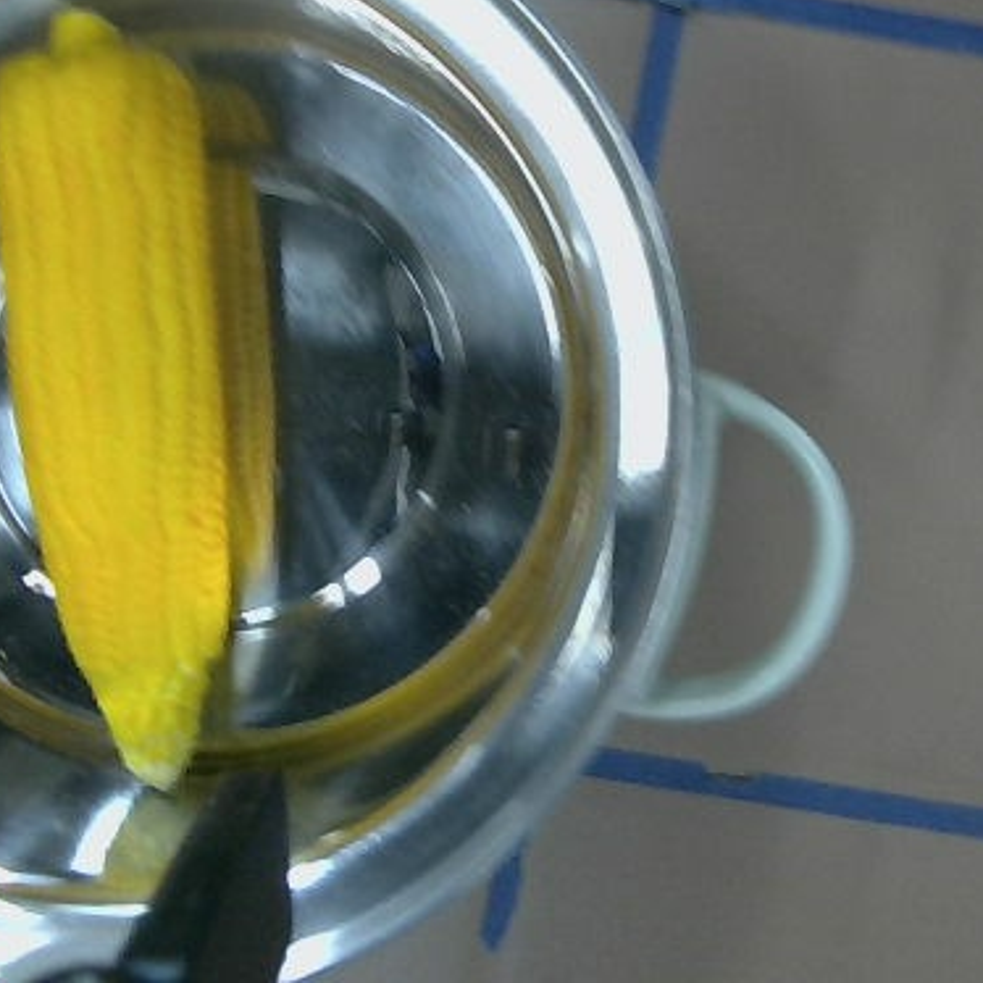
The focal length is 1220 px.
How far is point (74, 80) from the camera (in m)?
0.279
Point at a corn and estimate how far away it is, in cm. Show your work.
Pixel: (124, 235)
Edge pixels: (107, 23), (180, 774)
Apparent size = √((180 − 107)² + (774 − 23)²) = 755 px
Real size ≈ 18.2 cm
Distance = focal length × real size / apparent size = 1220 × 18.2 / 755 = 29.4 cm
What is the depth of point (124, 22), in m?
0.288
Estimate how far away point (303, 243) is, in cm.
34.2
